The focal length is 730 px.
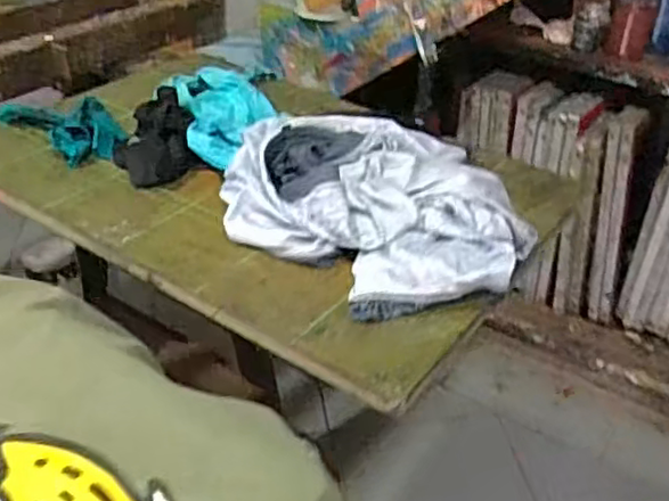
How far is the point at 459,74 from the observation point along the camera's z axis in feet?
6.594

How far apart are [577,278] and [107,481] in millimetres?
1677

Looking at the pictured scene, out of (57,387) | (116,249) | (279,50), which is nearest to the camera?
(57,387)

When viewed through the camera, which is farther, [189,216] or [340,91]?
[340,91]

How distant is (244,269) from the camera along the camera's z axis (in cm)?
66.6

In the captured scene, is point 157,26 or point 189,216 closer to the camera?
point 189,216

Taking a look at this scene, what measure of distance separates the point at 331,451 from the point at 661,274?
980 mm

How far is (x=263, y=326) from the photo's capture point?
23.72 inches

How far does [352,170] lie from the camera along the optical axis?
0.727m

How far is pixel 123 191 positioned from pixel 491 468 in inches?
43.55

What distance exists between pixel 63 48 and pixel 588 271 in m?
1.429

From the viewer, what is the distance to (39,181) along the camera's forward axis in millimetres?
794

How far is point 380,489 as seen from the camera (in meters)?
1.511

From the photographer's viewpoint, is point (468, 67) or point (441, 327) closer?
point (441, 327)

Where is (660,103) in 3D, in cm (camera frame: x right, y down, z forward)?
(78.5, -35.5, 171.3)

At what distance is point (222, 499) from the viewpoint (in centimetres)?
45.9

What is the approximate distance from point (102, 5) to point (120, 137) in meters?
0.469

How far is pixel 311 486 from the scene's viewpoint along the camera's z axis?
0.467 metres

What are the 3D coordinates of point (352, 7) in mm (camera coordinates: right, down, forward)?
(46, -621, 1846)

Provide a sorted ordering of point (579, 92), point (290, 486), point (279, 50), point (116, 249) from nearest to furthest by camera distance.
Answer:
point (290, 486) < point (116, 249) < point (579, 92) < point (279, 50)

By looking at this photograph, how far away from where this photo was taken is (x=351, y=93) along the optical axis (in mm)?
1923

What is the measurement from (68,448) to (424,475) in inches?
45.68

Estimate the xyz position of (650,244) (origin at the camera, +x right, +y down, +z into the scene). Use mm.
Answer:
(807, -16, 1834)
